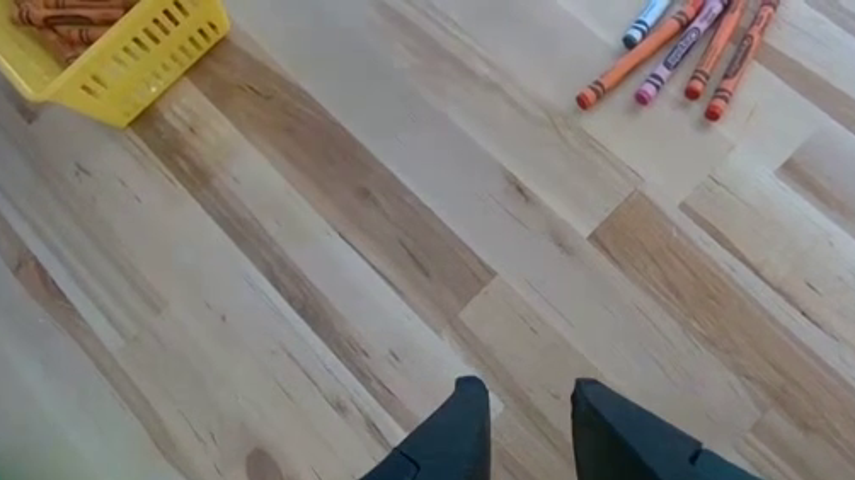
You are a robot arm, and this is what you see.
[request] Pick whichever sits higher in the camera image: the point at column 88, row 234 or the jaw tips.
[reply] the point at column 88, row 234
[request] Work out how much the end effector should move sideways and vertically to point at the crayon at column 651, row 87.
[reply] 7.5 centimeters right, 6.2 centimeters up
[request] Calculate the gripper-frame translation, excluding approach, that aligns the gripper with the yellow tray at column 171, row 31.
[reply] 18.0 centimeters left, 9.1 centimeters up
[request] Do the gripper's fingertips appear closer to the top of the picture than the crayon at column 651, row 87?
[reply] no
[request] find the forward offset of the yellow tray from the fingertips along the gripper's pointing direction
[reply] 23.0 centimeters
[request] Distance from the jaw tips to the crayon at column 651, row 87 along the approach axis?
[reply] 21.4 centimeters
